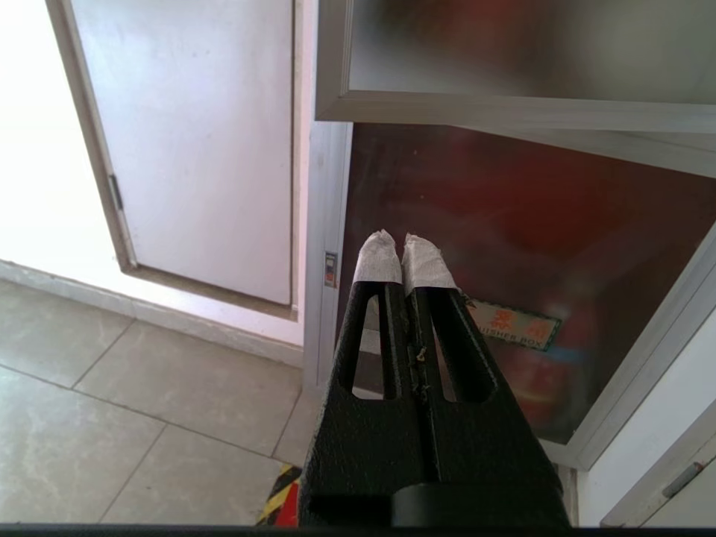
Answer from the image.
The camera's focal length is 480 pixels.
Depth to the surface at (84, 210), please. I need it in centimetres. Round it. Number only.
131
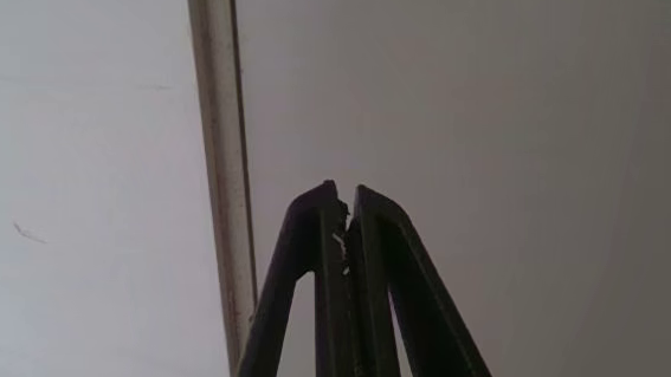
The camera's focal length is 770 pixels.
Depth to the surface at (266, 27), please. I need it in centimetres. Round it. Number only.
71
